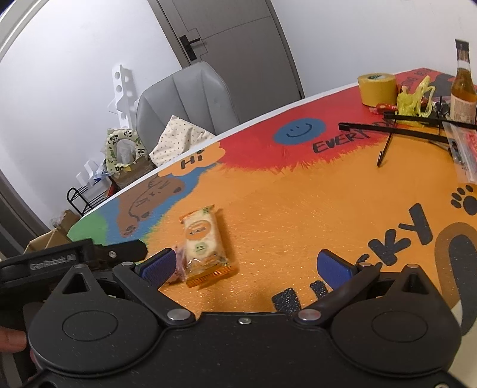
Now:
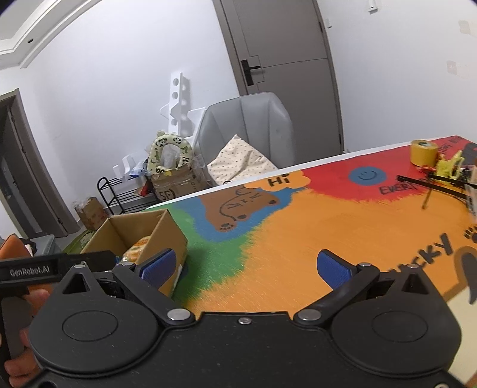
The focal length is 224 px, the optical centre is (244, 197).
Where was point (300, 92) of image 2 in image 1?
[248, 56]
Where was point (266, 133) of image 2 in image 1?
[205, 106]
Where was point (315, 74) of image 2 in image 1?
[261, 35]
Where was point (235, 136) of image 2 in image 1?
[173, 116]
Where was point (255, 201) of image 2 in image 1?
[161, 192]
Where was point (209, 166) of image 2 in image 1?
[151, 154]
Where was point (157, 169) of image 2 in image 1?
[116, 167]
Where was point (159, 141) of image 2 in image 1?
[110, 139]
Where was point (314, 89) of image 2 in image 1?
[262, 50]
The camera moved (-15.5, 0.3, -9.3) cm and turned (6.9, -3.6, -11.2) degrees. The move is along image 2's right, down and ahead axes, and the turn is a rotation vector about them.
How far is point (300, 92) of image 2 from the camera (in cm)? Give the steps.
Same point in image 1: (248, 56)
Lens distortion: too large to triangulate
Estimated depth: about 178.1 cm
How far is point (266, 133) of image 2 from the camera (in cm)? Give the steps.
Same point in image 1: (205, 106)
Lens distortion: too large to triangulate
Estimated depth: about 108.3 cm
